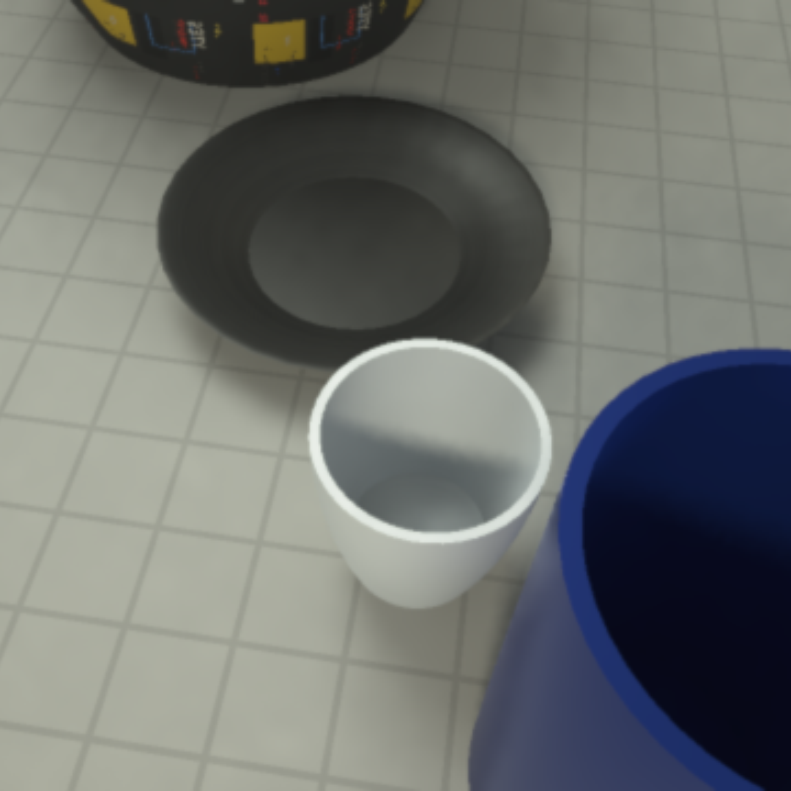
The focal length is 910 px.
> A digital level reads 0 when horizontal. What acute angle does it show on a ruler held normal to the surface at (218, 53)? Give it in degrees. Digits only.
23
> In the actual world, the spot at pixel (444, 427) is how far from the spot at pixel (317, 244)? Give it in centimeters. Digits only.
11.3
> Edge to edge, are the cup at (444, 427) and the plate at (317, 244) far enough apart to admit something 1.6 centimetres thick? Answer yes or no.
yes
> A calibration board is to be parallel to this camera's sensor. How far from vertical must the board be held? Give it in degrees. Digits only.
54
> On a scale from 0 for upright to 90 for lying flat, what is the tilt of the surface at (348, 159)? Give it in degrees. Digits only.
61
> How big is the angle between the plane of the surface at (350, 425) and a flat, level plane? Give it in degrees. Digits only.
84
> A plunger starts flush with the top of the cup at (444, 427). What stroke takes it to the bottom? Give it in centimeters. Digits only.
5.5
